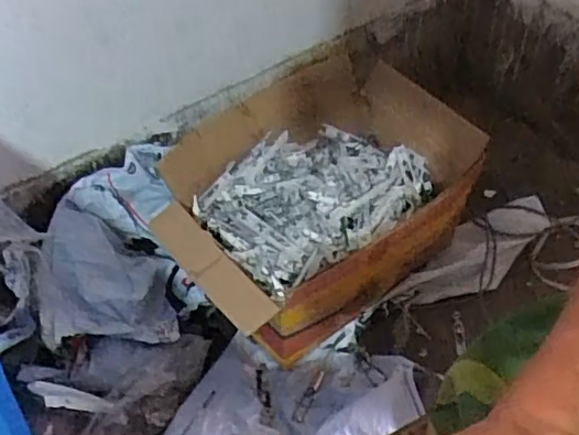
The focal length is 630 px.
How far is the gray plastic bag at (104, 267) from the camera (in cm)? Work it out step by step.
Opposite edges: (59, 203), (58, 346)
Real span ≈ 22.5 cm
Span in pixels = sqrt((59 - 58)^2 + (346 - 203)^2) = 143 px
Depth = focal length * real span / span in pixels = 630 * 22.5 / 143 = 99.1 cm
